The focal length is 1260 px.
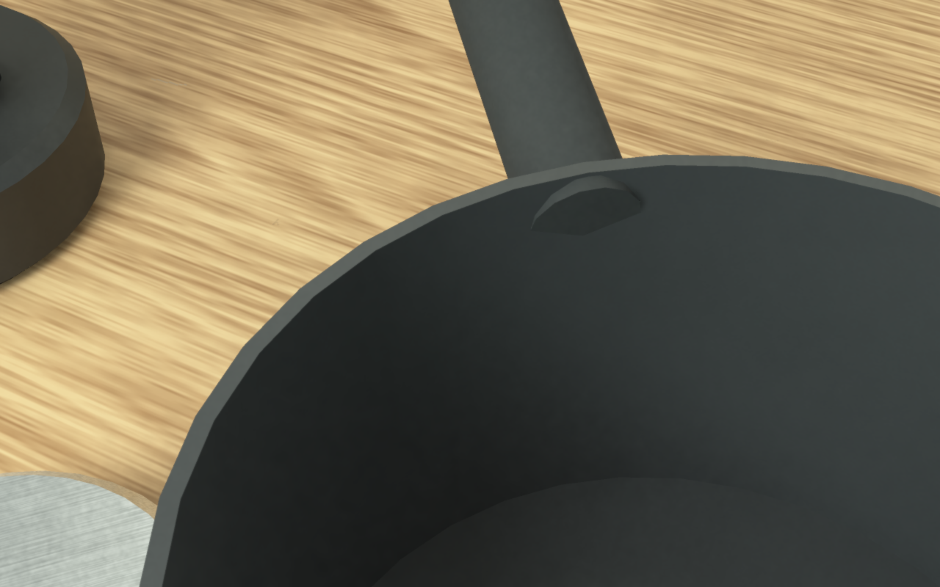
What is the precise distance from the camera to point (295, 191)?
1.200 ft

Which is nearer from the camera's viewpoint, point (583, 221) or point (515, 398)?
point (583, 221)

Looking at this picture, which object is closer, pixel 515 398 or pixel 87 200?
pixel 515 398

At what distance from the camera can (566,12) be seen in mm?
432

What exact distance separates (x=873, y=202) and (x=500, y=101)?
0.071 metres

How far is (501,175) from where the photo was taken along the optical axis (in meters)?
0.371

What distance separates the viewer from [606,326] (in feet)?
0.834

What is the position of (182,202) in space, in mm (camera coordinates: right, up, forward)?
(-83, 26, 362)

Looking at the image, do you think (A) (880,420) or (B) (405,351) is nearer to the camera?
(B) (405,351)

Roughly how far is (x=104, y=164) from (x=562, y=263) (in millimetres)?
181

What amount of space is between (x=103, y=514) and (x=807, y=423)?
0.145 metres

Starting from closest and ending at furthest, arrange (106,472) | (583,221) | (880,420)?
(583,221), (880,420), (106,472)

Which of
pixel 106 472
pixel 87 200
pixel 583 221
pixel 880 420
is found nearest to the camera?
pixel 583 221

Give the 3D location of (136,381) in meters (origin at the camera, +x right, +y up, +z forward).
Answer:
(-0.083, -0.022, 0.314)

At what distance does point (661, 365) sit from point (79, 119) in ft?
0.575

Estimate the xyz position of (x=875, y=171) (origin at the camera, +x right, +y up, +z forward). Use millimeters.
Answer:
(121, 36, 375)

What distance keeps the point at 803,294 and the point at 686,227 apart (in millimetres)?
28

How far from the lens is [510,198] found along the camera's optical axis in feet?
0.732

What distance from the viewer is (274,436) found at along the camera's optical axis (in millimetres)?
208

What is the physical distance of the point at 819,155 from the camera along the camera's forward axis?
0.380 m

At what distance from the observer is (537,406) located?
0.266 m

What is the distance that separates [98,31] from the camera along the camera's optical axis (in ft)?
1.383

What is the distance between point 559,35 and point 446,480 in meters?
0.096
